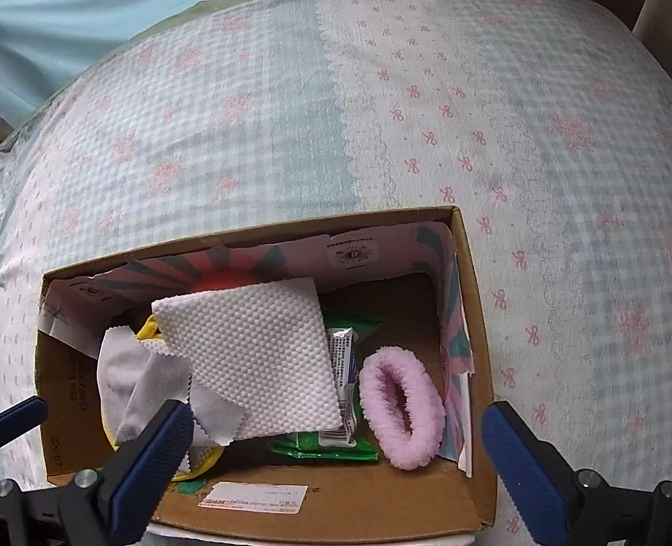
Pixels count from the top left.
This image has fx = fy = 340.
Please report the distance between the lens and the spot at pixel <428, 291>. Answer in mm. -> approx. 249 mm
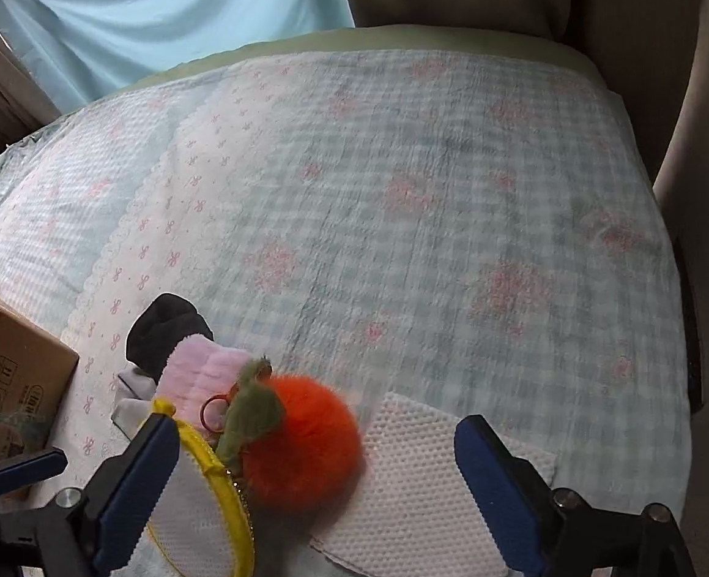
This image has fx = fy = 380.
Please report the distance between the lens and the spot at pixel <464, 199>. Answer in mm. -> approx. 271 mm
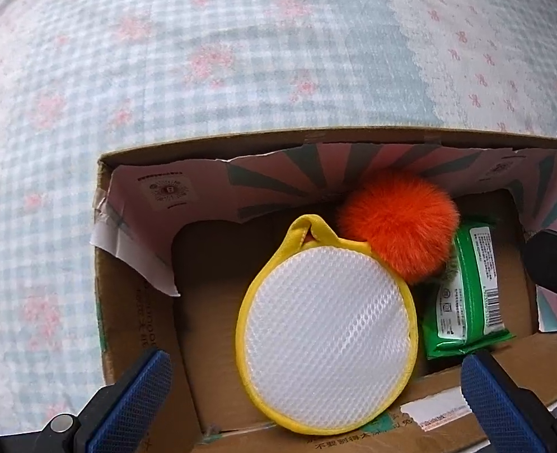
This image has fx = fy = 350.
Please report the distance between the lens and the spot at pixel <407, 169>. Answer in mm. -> approx. 203 mm
